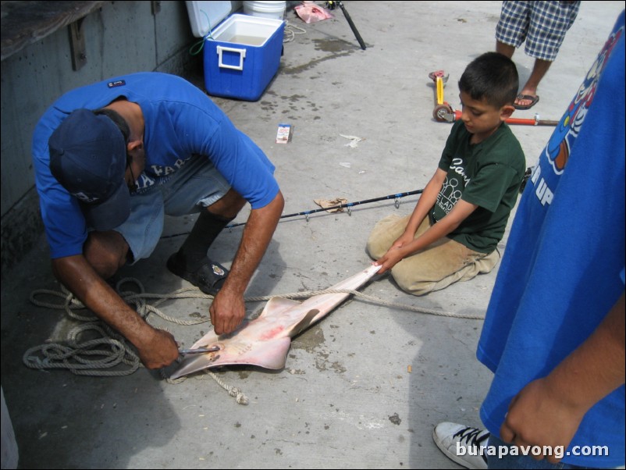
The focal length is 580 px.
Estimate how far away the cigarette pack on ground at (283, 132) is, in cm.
455.9
